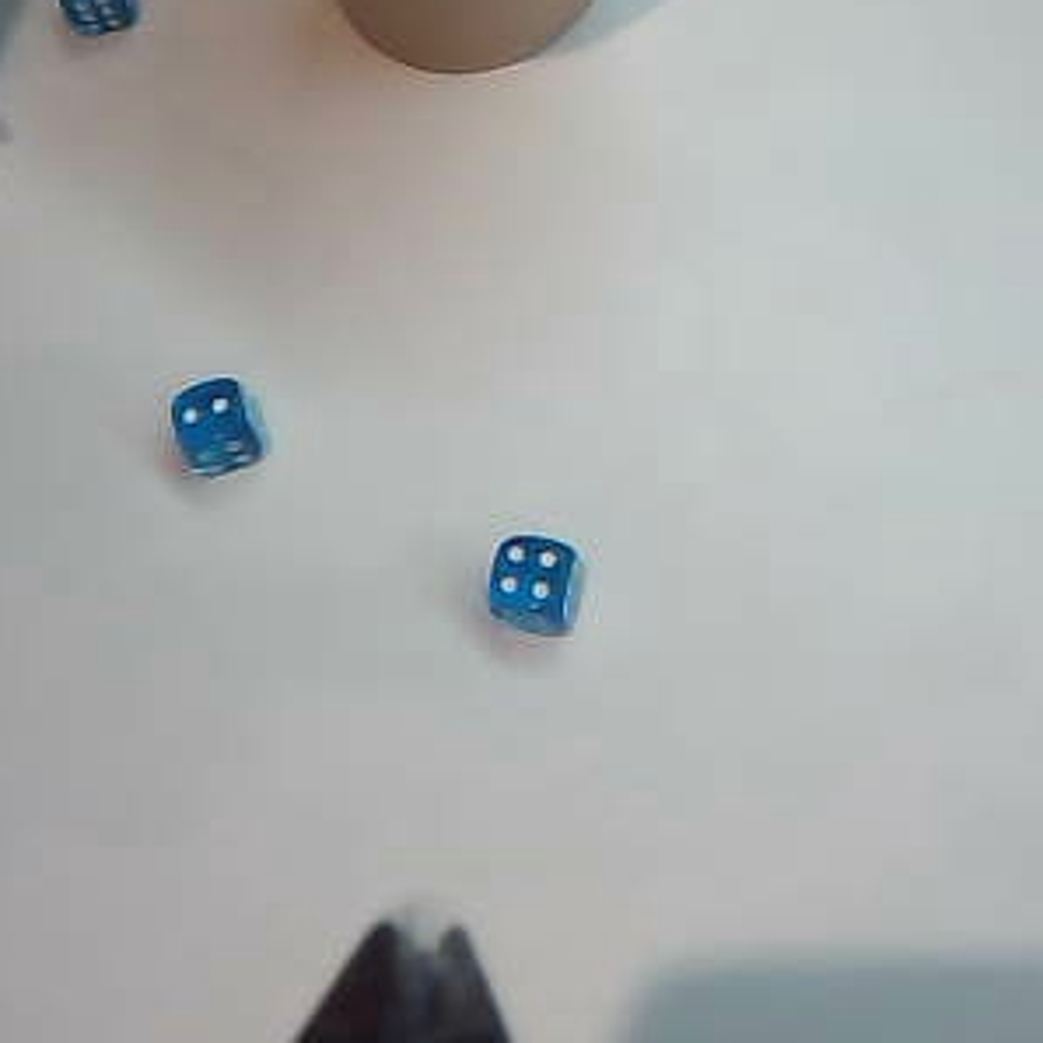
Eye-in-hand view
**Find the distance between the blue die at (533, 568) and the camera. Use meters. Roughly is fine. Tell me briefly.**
The blue die at (533, 568) sits about 0.23 metres away.

